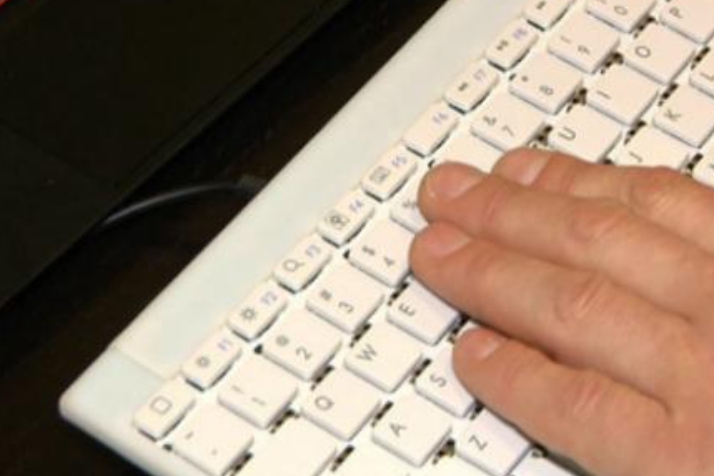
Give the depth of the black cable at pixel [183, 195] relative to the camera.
From the viewpoint of this photo, the black cable at pixel [183, 195] is 0.814 metres away.

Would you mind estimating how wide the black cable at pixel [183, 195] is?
The width of the black cable at pixel [183, 195] is 0.004 metres.

